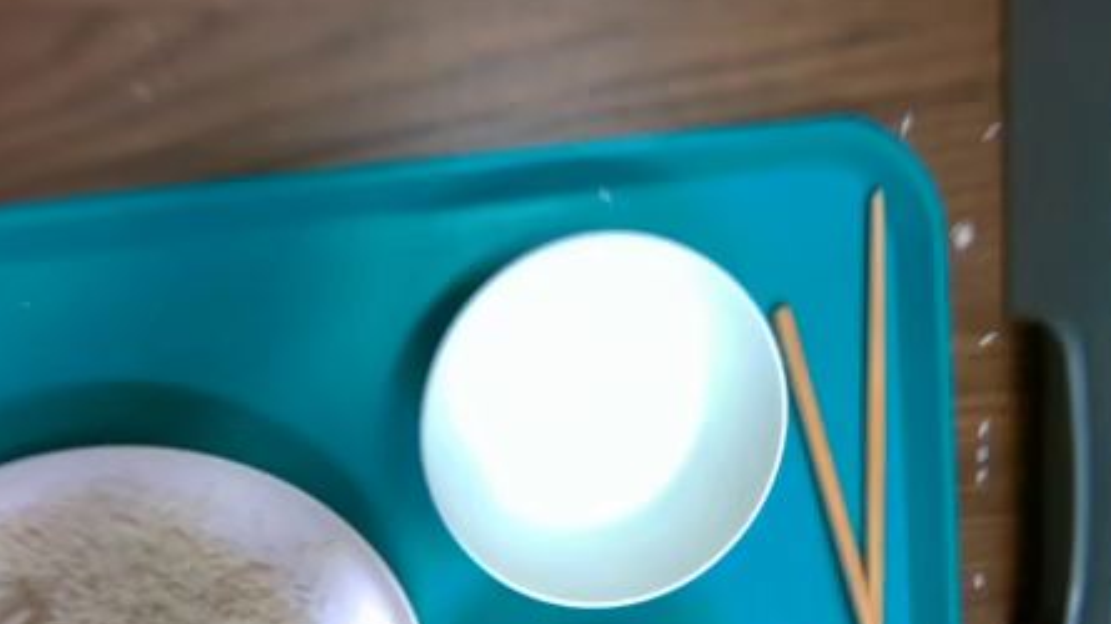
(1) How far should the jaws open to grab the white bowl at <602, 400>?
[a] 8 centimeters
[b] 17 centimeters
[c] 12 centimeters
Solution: c
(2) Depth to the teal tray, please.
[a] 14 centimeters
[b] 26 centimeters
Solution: b
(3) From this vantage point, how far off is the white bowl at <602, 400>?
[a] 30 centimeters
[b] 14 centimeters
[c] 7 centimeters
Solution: a
